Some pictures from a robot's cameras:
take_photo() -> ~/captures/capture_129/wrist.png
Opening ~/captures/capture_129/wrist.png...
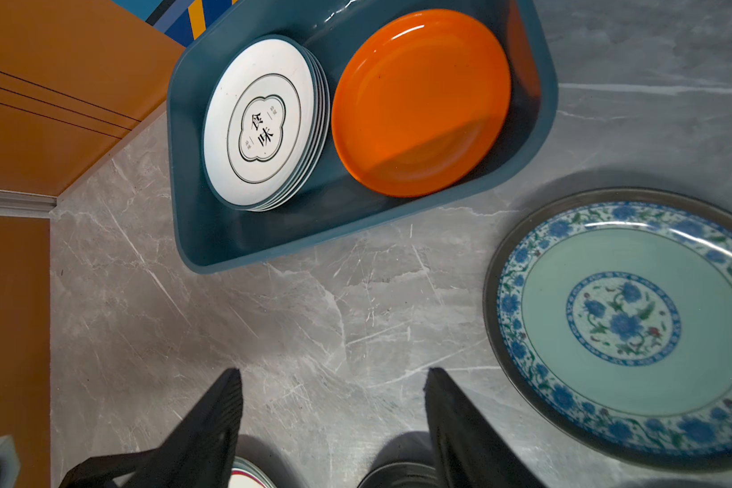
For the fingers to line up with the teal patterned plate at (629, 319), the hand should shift 7.6 inches to the right.
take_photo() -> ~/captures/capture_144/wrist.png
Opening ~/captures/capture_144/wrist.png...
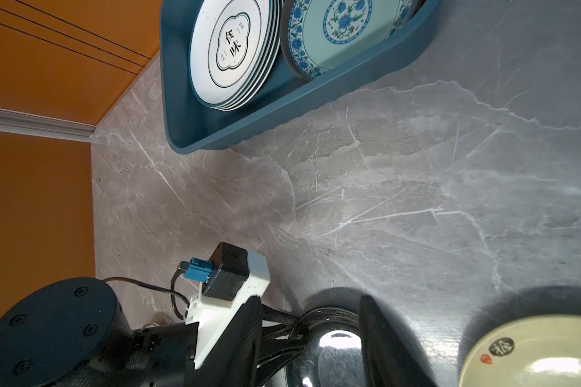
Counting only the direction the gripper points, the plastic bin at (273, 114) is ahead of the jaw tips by 6.3 inches.
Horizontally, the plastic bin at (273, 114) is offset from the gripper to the left.
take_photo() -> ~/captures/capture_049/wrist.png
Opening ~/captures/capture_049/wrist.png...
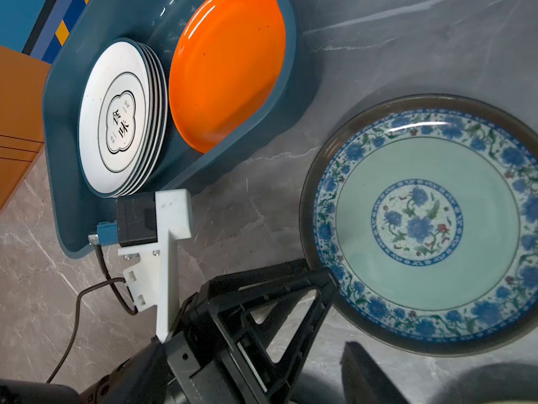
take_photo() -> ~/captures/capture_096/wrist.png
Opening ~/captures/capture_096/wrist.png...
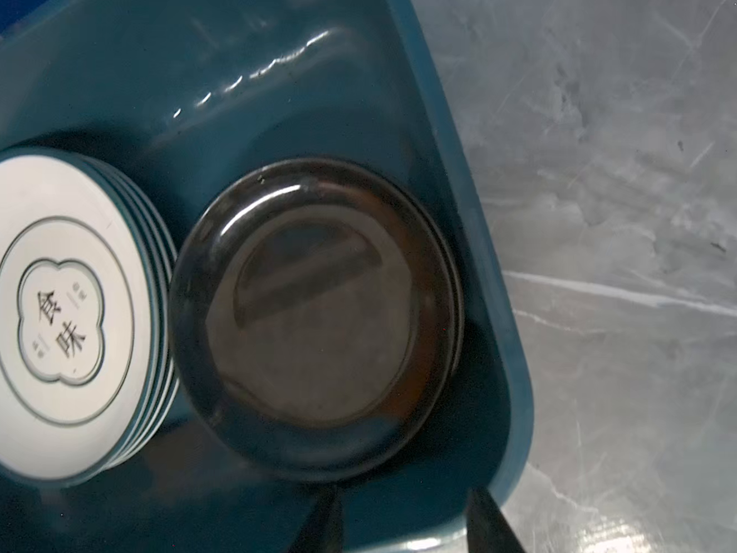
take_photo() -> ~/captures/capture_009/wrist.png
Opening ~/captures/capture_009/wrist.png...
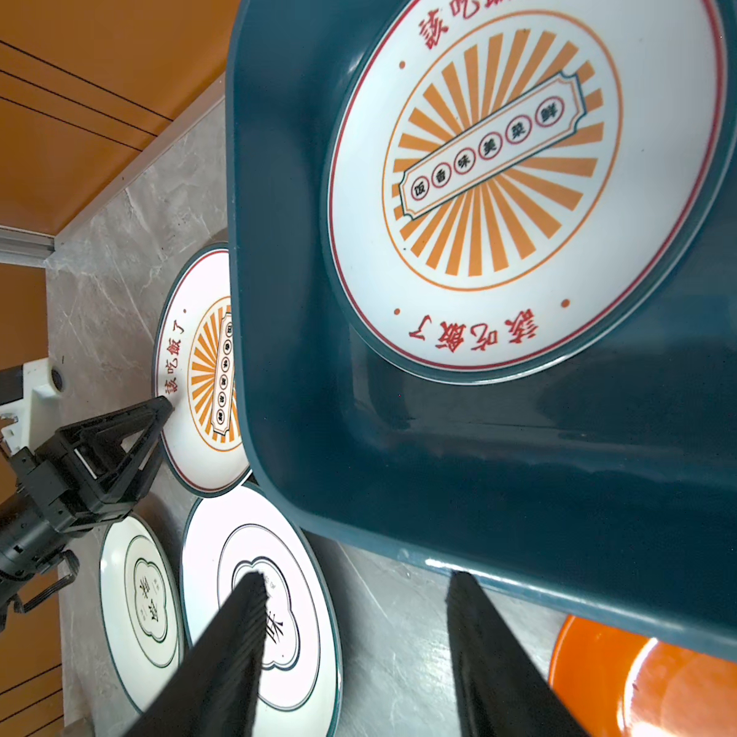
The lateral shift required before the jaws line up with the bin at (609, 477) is 3.9 inches to the right.
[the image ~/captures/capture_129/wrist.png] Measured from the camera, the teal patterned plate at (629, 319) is 7.6 inches away.
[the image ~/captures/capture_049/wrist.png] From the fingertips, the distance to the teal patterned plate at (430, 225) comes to 6.2 inches.
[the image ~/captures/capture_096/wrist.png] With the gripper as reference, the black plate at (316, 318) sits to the left.
